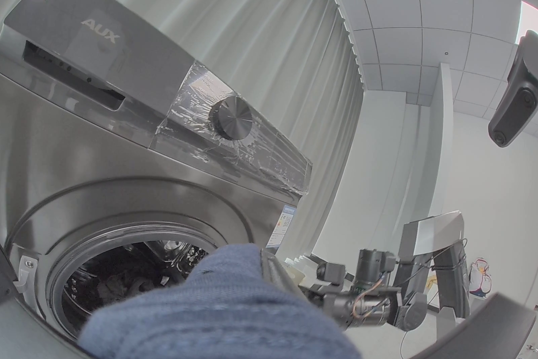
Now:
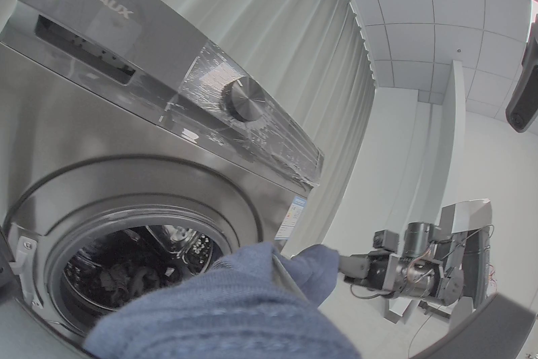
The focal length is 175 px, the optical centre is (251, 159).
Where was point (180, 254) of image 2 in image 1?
[174, 262]
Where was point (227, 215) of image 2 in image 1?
[219, 227]
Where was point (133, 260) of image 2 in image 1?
[129, 270]
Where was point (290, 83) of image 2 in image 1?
[279, 90]
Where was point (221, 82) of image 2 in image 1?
[208, 102]
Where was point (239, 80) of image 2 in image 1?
[226, 99]
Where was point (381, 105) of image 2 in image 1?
[370, 107]
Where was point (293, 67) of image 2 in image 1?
[282, 74]
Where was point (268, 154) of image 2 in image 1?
[256, 168]
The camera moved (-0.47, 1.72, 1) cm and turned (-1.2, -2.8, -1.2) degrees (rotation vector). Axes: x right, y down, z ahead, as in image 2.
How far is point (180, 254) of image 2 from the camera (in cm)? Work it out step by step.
Match in image 1: (174, 262)
Lens distortion: too large to triangulate
Depth by eye ≈ 54.9 cm
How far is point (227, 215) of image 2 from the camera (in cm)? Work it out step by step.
Match in image 1: (219, 227)
Lens distortion: small
Without the rotation = (219, 227) rotated by (1.2, 2.8, 1.2) degrees = (227, 222)
Parallax in y = 222 − 215 = 7 px, too small to triangulate
Depth by eye ≈ 27.2 cm
